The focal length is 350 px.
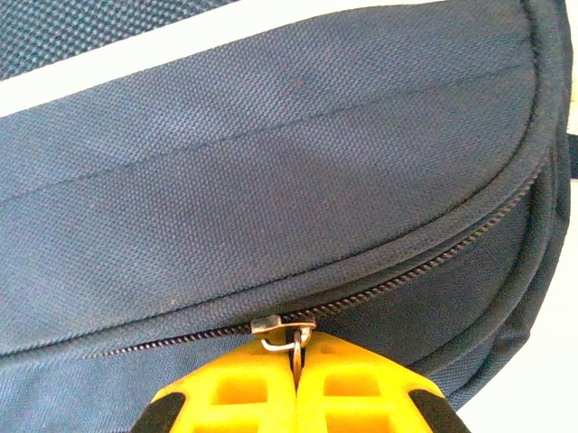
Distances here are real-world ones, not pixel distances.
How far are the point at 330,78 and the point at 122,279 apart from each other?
0.064 meters

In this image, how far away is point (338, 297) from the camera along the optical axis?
0.084m

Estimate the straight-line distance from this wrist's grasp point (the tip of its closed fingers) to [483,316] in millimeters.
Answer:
66

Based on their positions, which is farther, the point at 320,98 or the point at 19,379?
the point at 19,379

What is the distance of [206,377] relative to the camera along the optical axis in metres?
0.068

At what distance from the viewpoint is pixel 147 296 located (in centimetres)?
7.9

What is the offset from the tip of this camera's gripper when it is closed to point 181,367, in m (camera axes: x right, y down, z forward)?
(-0.034, 0.009, 0.010)

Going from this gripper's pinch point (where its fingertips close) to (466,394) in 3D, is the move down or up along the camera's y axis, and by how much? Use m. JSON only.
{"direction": "down", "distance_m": 0.031}

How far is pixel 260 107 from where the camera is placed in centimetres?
7.5

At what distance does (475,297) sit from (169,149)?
10.2 centimetres

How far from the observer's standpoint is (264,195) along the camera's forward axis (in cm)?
7.9

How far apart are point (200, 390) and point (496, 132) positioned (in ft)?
0.279

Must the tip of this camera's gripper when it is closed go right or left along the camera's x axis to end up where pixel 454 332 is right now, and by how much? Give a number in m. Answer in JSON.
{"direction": "right", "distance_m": 0.053}

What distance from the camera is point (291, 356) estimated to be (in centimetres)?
7.6

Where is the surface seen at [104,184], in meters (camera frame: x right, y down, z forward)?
(-0.041, -0.007, 0.077)

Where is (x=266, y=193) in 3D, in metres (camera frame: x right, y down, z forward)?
(-0.006, -0.005, 0.079)

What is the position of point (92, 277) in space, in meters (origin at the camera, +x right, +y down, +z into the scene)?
(-0.045, 0.014, 0.078)

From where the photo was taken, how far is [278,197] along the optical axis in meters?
0.079

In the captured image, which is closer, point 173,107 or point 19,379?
point 173,107

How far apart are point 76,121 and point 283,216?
0.162 feet

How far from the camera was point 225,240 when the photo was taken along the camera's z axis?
0.257 ft

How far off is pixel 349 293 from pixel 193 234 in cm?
3.9

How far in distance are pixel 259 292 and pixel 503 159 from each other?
0.065 metres

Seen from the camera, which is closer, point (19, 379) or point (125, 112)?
point (125, 112)

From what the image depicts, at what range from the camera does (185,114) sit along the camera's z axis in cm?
7.5
